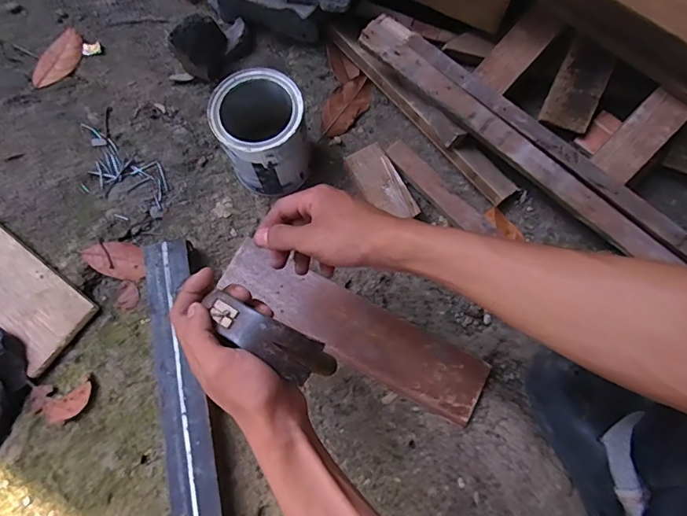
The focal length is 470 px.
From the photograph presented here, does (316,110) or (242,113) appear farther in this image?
(316,110)

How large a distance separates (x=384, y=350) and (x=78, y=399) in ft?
1.246

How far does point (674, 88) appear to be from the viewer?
1.821ft

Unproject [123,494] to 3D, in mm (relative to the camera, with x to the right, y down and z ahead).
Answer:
(-260, 278, 550)

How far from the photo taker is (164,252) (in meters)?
0.585

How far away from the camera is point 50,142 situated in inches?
26.73

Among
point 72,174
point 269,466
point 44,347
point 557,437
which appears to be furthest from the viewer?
point 72,174

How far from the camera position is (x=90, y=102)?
693 millimetres

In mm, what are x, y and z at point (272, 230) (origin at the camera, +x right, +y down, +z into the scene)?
(-61, -23, 399)

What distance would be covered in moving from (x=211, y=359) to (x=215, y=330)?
28mm

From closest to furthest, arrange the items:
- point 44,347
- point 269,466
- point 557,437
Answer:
point 269,466 < point 557,437 < point 44,347

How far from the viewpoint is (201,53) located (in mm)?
647

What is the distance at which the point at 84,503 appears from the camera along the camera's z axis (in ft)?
1.805

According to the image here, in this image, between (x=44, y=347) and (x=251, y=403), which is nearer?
(x=251, y=403)

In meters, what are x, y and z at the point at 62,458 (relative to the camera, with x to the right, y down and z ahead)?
(-0.340, 0.242, 0.565)

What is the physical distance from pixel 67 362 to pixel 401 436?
1.420ft

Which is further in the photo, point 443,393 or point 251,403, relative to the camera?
point 443,393

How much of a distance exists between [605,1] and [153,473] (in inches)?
30.12

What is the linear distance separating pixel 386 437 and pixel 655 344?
14.69 inches

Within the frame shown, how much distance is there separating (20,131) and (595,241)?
32.38 inches

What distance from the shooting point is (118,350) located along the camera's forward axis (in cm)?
59.9

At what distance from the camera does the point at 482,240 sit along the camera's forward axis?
0.327 metres

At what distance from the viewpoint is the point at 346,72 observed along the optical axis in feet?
2.242
